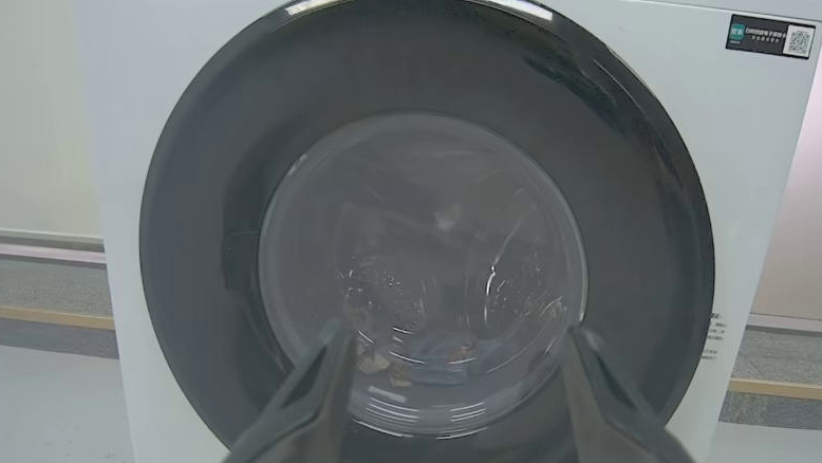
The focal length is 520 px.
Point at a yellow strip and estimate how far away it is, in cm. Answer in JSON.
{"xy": [6, 313], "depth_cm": 128.6}
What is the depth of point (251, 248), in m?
0.472
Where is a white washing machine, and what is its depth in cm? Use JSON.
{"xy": [448, 114], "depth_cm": 39.6}
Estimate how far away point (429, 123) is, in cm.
40.6
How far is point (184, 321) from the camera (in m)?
0.450
